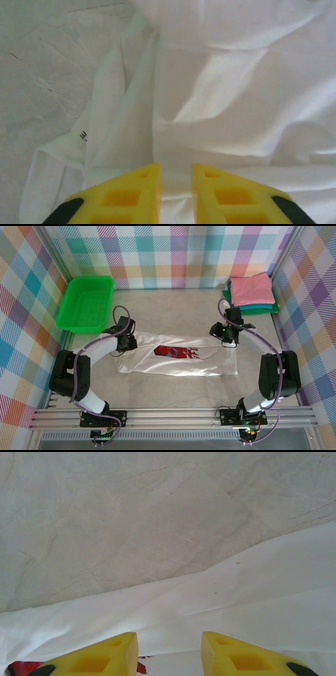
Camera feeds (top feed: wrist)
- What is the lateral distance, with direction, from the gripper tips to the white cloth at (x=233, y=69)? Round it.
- Close to 1 inch right.
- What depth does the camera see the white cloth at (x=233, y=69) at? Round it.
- About 4 inches.
